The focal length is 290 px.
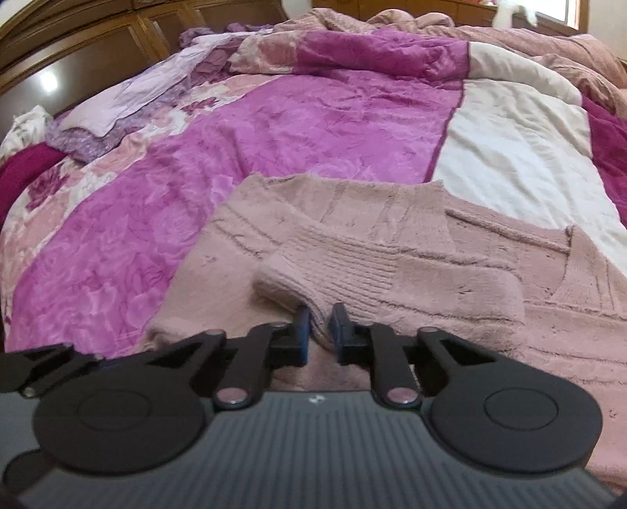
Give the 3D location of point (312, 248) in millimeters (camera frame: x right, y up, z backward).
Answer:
(-3, -3, -180)

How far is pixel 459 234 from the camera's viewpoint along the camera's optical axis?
232 millimetres

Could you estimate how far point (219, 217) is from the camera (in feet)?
0.737

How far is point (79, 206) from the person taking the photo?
0.311 meters

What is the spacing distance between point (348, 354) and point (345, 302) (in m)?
0.059

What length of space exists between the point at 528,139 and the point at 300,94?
418 mm

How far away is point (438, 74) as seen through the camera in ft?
1.671

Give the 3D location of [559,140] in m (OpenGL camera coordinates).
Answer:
(0.409, 0.174, -0.346)

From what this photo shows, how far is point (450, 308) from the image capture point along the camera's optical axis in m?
0.142

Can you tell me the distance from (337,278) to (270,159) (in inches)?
8.50

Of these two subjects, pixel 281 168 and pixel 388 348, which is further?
pixel 281 168

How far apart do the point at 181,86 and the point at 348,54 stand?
16.49 inches

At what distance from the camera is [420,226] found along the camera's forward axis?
0.782 ft

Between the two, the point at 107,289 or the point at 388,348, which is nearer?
the point at 388,348

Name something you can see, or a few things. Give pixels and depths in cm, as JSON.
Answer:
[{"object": "magenta floral quilt", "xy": [305, 129], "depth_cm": 38.2}]

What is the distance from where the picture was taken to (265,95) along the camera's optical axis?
1.754ft

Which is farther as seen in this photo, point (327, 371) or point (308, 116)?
point (308, 116)

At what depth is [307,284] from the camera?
15.3cm
